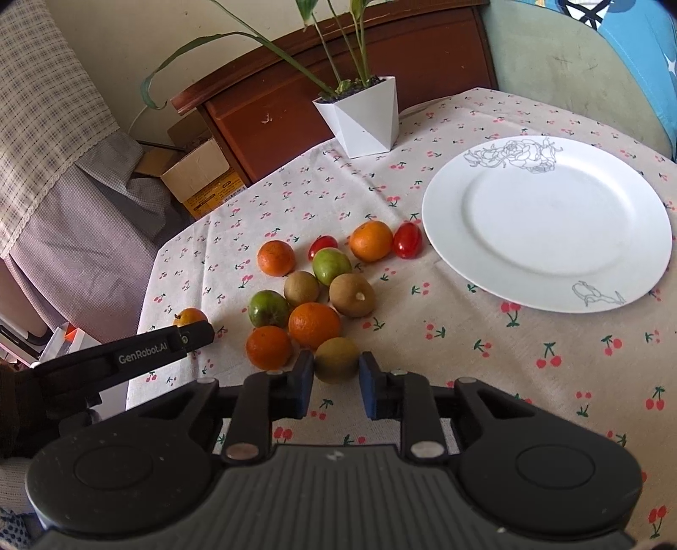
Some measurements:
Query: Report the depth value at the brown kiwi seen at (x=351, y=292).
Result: 19.6 centimetres
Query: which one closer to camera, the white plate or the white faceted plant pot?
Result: The white plate
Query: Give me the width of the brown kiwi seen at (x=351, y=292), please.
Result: 2.9 centimetres
